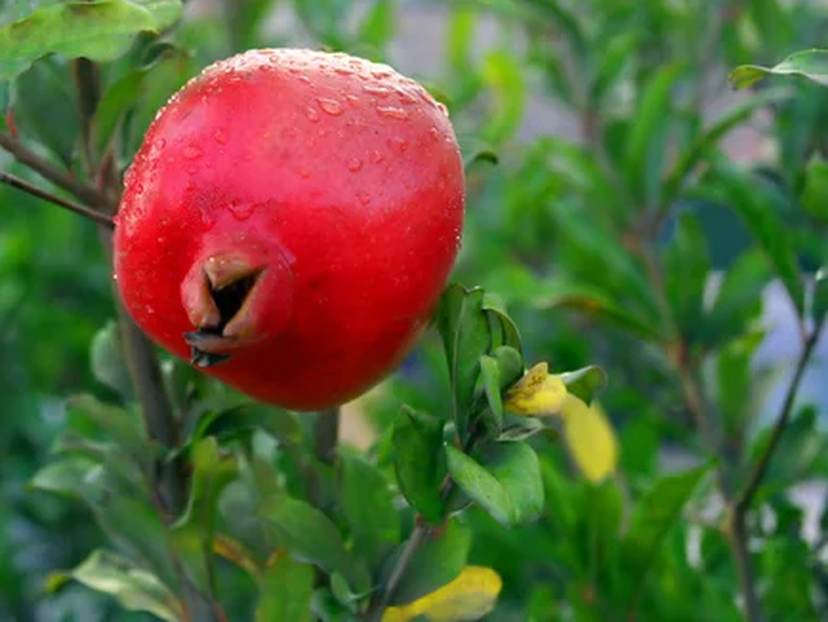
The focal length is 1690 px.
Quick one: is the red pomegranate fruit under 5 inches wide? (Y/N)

Y

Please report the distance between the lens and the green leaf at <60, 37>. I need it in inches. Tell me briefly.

The green leaf at <60, 37> sits about 14.8 inches away.

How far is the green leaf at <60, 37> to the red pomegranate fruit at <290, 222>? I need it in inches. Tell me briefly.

Just about 3.0 inches.

